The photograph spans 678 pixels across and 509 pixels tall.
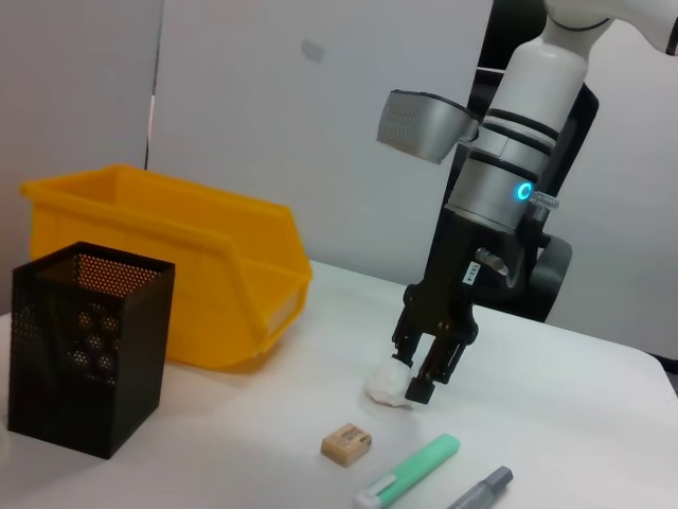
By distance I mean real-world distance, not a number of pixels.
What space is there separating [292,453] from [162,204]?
291 millimetres

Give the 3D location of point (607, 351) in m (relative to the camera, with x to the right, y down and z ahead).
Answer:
(0.311, 0.107, 0.734)

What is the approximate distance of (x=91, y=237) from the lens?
0.509m

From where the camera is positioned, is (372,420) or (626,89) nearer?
(372,420)

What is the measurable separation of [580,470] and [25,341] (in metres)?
0.396

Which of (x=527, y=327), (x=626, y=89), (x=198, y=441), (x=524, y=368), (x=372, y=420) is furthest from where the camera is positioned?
(x=626, y=89)

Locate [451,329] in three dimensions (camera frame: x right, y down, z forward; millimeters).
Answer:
(93, 56, 501)

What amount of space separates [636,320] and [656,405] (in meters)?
1.713

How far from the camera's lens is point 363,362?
1.940ft

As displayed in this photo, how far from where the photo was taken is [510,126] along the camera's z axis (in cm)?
47.5

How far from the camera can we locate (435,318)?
1.664ft

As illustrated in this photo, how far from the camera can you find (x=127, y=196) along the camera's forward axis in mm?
627

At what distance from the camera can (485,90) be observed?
1.724 metres

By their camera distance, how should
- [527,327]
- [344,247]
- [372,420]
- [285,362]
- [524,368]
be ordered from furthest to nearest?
[344,247]
[527,327]
[524,368]
[285,362]
[372,420]

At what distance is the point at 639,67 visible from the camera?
1902 mm

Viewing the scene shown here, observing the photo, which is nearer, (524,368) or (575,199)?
(524,368)

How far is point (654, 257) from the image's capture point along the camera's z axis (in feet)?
6.896

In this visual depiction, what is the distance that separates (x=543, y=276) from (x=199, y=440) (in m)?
0.987

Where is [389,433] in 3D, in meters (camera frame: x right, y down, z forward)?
(0.043, 0.132, 0.486)

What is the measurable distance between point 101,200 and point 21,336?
243 mm

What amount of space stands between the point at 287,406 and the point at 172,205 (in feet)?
0.776

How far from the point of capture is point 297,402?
1.649 feet

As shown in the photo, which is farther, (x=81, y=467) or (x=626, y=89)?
(x=626, y=89)
